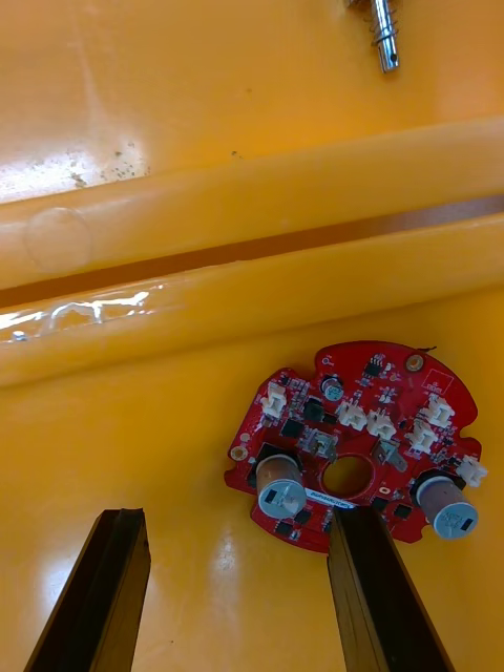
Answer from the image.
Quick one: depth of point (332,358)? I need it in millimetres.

140 millimetres

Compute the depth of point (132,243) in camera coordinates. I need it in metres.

0.077 metres

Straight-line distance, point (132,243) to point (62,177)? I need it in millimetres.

75 millimetres

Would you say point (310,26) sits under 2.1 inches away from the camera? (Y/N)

N

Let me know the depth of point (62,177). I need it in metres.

0.133 metres

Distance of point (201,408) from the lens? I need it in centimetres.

15.2 centimetres

